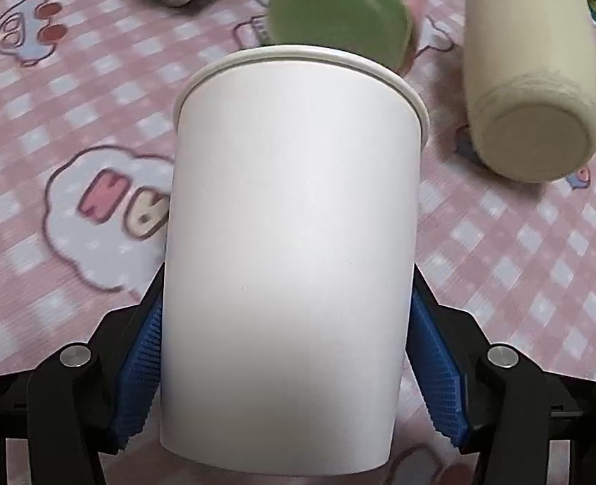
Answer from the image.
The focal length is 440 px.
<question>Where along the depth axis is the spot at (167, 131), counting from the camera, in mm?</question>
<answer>169 mm</answer>
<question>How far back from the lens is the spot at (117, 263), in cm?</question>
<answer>14.0 cm</answer>
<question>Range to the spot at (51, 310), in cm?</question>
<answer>12.8 cm</answer>
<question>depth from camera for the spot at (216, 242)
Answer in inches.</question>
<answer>3.5 in</answer>
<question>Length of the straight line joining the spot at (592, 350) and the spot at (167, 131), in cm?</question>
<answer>20.9 cm</answer>
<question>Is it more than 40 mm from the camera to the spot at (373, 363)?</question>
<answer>yes</answer>
